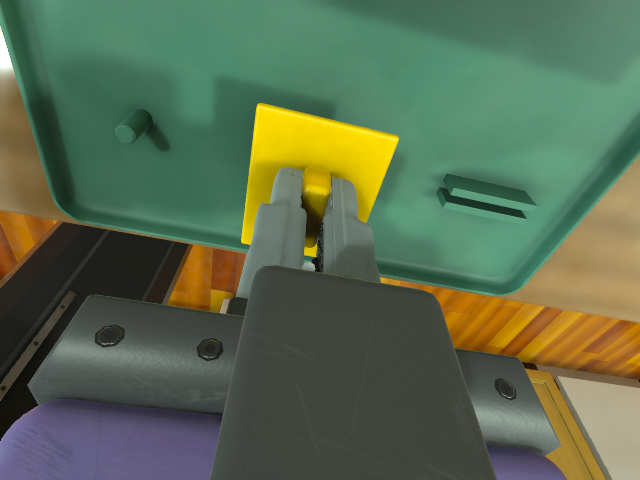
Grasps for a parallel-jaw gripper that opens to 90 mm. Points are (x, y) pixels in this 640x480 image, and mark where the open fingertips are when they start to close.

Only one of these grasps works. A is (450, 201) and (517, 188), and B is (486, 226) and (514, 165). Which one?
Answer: B

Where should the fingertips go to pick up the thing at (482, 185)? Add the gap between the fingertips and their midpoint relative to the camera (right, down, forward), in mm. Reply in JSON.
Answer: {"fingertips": [[467, 220], [500, 167]], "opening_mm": 37, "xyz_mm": [94, -26, 205]}

